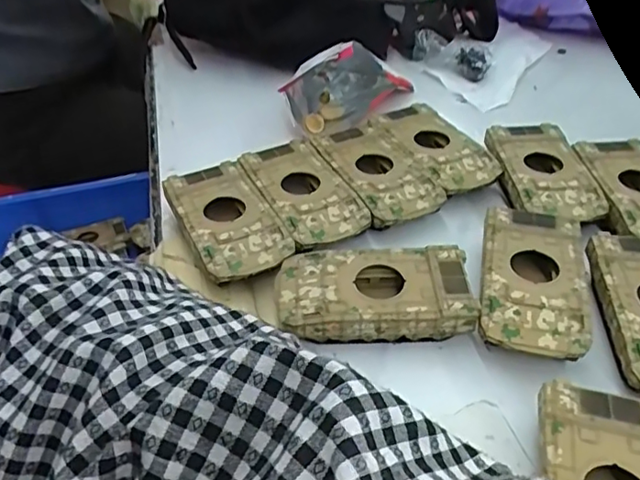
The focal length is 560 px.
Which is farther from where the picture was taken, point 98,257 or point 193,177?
point 193,177

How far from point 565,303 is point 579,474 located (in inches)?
3.44

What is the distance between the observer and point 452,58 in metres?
0.505

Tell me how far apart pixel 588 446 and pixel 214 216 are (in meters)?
0.218

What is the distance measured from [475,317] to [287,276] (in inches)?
3.79

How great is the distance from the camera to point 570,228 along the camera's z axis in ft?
1.023

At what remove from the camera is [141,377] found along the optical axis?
0.643 feet

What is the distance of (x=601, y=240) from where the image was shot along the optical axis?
30.4 cm

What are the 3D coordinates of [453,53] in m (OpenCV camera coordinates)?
(0.120, -0.167, 0.508)

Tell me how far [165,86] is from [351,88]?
0.168 metres

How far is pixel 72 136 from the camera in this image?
2.910ft

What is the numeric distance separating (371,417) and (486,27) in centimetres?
50.8

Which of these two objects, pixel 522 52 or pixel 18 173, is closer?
pixel 522 52

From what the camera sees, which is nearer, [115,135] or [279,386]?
[279,386]

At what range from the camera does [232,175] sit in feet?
1.157

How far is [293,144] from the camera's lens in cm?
37.7

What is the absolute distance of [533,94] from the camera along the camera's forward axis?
48.1cm

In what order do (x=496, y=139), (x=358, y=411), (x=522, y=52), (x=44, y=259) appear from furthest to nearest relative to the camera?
1. (x=522, y=52)
2. (x=496, y=139)
3. (x=44, y=259)
4. (x=358, y=411)

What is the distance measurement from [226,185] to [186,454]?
20.5cm

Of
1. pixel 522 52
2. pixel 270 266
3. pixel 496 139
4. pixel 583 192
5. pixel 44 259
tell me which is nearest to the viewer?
pixel 44 259

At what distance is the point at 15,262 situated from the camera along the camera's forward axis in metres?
0.243

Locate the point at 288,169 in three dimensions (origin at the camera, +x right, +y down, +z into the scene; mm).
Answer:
(-20, -45, 362)

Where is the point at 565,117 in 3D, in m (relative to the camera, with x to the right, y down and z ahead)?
(0.203, -0.102, 0.467)
